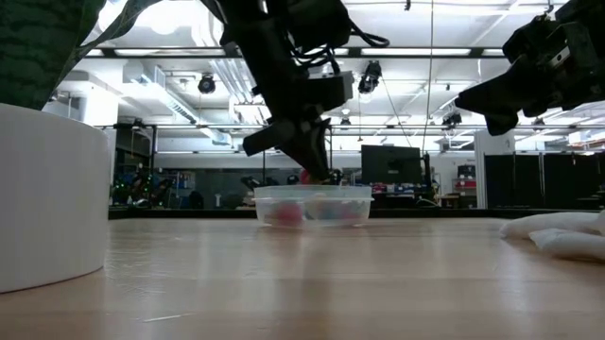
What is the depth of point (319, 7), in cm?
35.8
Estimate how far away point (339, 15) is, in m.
0.364
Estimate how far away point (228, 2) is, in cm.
35.7
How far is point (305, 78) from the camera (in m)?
0.352
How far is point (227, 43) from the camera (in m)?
0.365
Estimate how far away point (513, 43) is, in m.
0.405
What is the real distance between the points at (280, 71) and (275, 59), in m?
0.014
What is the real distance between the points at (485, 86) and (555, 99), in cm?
7.5
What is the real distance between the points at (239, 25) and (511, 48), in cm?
35.7
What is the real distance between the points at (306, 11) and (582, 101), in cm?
35.1
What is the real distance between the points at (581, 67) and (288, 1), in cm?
31.5
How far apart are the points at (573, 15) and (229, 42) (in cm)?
42.9
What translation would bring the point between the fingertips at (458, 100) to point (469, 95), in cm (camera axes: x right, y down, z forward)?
0.7, -0.3, -1.4
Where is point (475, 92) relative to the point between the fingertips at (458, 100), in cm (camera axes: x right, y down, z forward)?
1.3, -0.7, -1.5
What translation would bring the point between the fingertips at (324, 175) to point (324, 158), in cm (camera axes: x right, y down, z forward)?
-0.1, -2.3, -0.7
